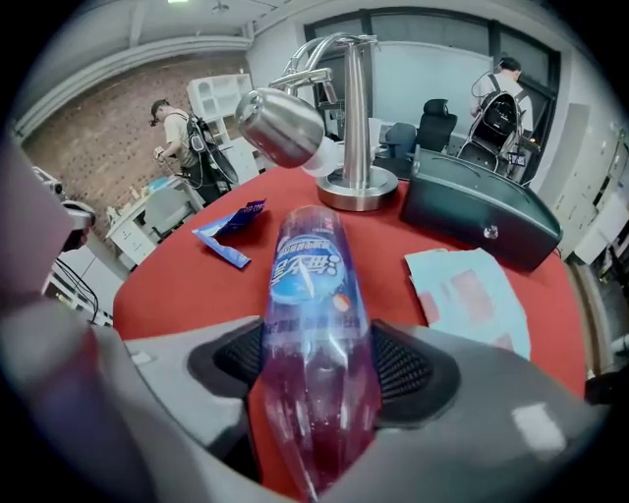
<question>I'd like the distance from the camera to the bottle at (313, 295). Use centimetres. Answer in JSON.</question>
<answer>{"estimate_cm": 7.1}</answer>
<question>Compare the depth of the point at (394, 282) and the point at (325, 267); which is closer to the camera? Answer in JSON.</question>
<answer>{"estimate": "point at (325, 267)"}</answer>
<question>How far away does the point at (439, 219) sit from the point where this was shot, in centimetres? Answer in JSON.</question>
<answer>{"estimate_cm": 16.2}</answer>
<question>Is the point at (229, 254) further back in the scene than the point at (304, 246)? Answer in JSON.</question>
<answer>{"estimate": true}</answer>
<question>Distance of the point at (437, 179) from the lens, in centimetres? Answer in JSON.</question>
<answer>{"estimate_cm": 13.9}</answer>
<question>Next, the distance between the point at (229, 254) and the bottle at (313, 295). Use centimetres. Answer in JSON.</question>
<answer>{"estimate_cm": 15.7}</answer>
